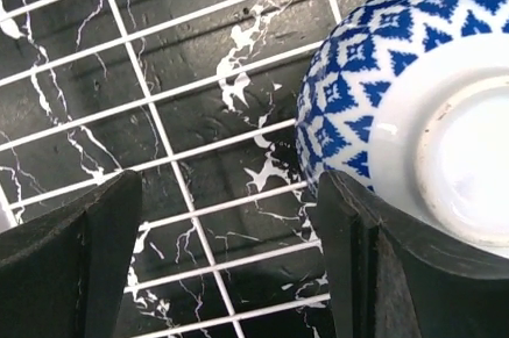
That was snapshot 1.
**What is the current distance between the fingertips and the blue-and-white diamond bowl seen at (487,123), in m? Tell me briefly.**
I'd put it at 0.078 m.

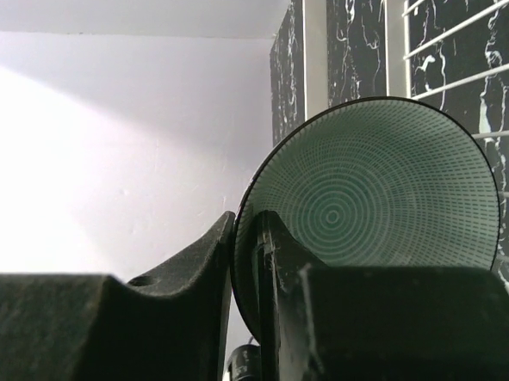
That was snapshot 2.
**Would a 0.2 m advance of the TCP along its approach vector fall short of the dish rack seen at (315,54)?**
No.

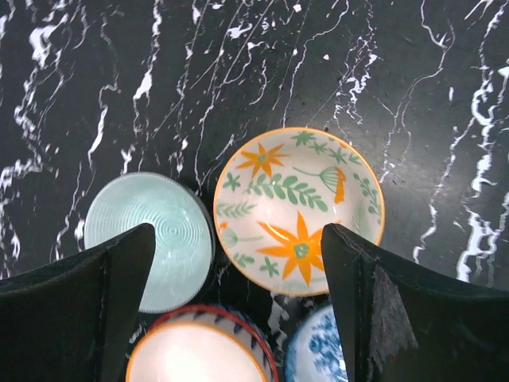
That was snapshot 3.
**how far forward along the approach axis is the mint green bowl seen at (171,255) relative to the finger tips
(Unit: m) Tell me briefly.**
0.052 m along the approach axis.

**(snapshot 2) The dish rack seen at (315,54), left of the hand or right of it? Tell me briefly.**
Looks like right.

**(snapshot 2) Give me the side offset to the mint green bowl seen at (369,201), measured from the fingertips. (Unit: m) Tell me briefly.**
0.060 m to the right, more or less.

